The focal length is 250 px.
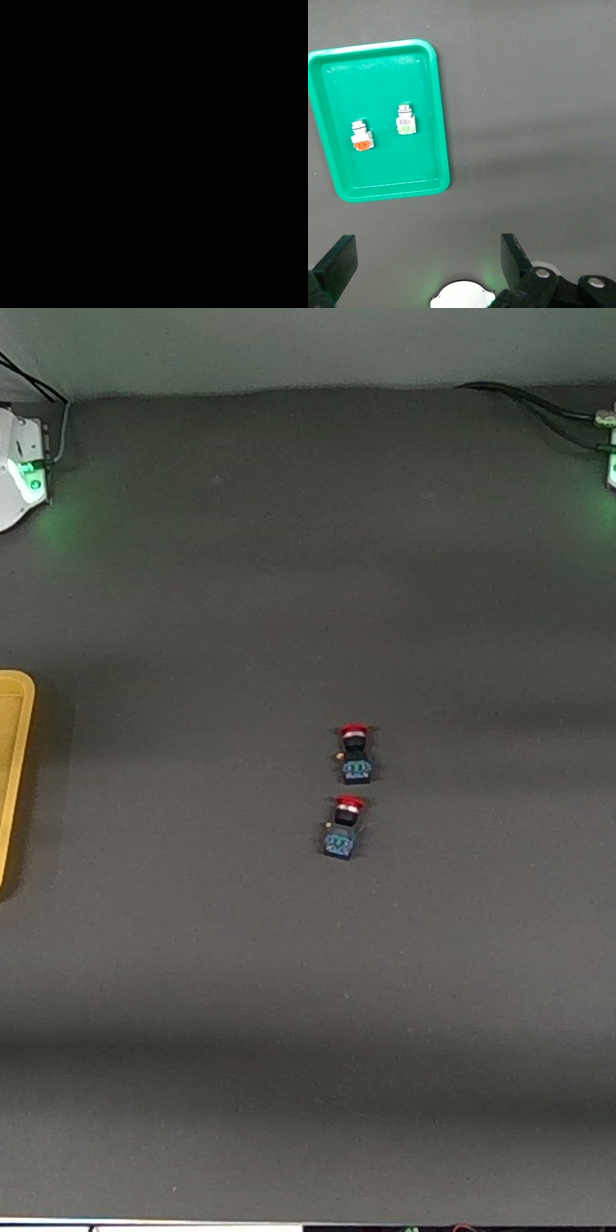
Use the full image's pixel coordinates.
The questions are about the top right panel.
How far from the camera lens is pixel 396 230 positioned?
630 millimetres

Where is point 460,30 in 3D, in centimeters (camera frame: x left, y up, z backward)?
(0.3, 24.6, -49.6)

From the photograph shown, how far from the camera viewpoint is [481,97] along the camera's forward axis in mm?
541

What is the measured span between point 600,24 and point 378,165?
1.824 ft

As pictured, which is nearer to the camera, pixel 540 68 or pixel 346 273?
pixel 346 273

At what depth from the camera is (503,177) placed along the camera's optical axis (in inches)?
23.89

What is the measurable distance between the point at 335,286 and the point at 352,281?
672mm

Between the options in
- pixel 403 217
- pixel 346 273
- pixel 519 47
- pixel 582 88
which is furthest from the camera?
pixel 403 217

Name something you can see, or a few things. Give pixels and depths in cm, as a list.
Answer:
- green tray [379, 83]: 51.3 cm

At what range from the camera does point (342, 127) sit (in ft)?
1.752

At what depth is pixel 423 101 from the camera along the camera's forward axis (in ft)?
1.749

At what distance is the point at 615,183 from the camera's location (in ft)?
2.095

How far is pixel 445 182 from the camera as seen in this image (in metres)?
0.568

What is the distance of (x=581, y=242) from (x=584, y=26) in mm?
531

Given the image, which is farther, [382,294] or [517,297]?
[382,294]

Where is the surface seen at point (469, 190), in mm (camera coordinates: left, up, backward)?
(-17, -89, -610)

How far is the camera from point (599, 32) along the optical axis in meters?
0.522

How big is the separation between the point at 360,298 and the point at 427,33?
0.726m
